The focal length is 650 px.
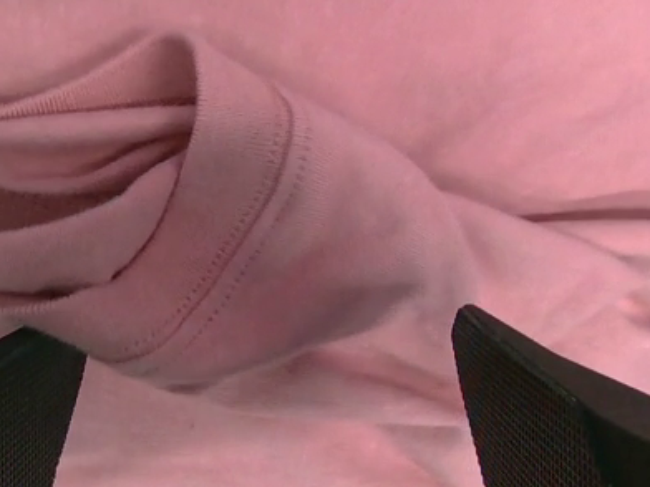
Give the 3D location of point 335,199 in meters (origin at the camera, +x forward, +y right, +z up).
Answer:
(0.147, 0.002, 0.010)

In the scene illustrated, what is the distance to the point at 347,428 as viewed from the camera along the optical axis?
19.8cm

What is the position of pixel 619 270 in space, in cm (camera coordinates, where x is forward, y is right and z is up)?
(19.7, 8.8, -0.8)

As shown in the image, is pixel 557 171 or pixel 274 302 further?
pixel 557 171

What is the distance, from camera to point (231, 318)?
0.148 metres

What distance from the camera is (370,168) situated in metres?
0.150

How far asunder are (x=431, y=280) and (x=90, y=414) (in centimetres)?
9.6

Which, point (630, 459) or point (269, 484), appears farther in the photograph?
point (269, 484)

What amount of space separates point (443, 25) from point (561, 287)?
0.273 feet

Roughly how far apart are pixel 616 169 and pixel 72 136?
15.5 cm

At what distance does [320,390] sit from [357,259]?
0.043m

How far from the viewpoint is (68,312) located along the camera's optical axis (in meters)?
0.132

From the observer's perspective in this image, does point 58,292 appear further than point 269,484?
No

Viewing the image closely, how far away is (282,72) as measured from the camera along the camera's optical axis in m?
0.157

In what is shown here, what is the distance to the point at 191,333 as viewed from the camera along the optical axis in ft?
0.472

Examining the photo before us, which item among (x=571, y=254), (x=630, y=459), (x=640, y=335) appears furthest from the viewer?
(x=640, y=335)

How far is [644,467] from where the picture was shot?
7.1 cm

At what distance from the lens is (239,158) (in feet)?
0.445

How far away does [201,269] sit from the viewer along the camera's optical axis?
140 mm

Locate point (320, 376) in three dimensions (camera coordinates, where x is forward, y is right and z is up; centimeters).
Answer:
(17.6, -0.1, -3.6)

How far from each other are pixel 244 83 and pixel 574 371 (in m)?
0.085

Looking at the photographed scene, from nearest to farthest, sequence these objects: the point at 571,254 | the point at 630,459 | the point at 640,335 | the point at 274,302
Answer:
the point at 630,459 → the point at 274,302 → the point at 571,254 → the point at 640,335

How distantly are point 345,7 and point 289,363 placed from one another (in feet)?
0.301
